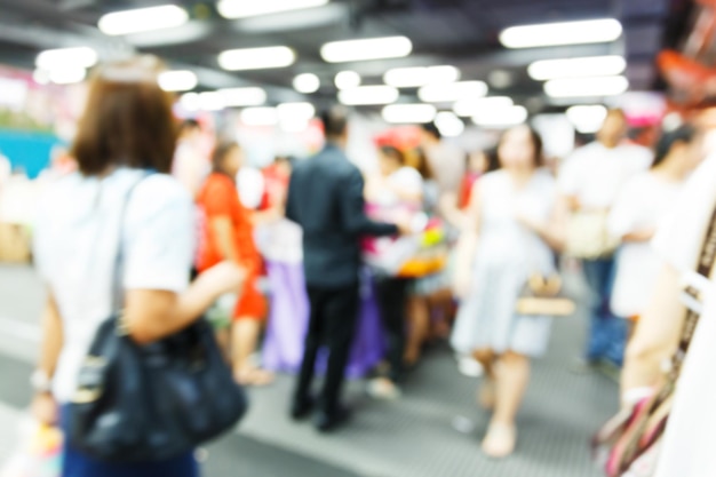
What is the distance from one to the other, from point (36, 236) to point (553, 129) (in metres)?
13.3

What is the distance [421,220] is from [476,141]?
1288 centimetres

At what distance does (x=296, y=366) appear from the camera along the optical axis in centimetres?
354

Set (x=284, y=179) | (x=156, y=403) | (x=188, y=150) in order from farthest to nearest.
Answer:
(x=284, y=179) → (x=188, y=150) → (x=156, y=403)

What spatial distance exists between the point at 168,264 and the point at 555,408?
9.21ft

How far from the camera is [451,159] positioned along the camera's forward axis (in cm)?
391

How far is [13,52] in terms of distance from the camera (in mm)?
9766

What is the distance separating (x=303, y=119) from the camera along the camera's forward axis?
1681 centimetres

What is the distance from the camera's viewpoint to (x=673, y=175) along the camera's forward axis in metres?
2.61

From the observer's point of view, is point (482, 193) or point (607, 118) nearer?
point (482, 193)

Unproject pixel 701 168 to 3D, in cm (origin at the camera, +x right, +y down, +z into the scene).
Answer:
(52, -11, 77)

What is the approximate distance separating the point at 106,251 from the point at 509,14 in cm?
758

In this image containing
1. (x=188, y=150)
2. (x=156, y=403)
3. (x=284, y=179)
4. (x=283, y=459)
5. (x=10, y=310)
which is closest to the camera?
(x=156, y=403)

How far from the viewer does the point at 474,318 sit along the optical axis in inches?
97.0

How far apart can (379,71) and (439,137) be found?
736cm

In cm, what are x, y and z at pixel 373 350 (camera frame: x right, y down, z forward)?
(11, 78, 353)

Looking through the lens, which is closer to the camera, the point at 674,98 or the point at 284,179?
the point at 284,179

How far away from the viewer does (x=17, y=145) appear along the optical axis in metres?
7.45

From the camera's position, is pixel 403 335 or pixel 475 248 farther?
pixel 403 335

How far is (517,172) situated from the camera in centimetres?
242

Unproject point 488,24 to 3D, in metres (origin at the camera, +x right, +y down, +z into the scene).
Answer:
(2.06, -3.36, 7.99)

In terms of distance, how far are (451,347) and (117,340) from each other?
3.48 metres

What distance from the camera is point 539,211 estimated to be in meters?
2.33
